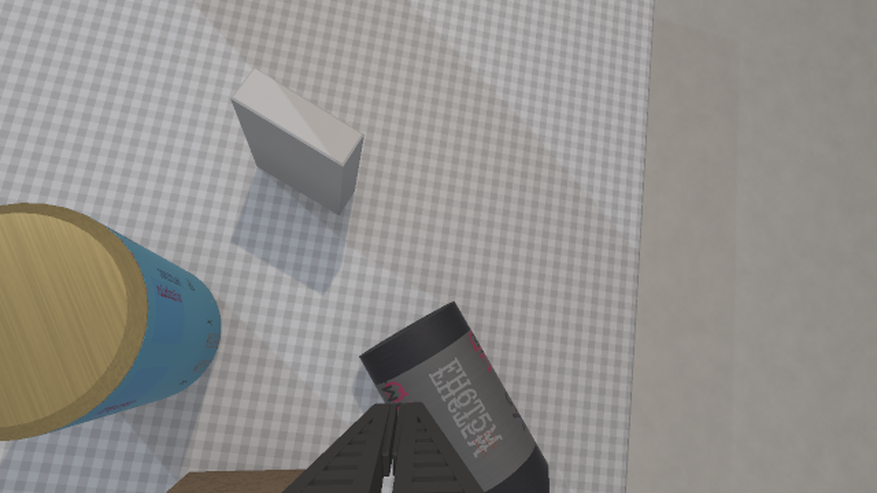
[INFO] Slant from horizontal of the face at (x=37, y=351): 0 degrees
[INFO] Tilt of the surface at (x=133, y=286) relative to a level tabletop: 45 degrees
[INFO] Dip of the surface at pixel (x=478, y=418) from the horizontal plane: 9 degrees
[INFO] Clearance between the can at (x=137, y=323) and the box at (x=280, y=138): 6.4 centimeters
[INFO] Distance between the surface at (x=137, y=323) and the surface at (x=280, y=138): 9.8 centimeters
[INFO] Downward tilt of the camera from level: 74 degrees
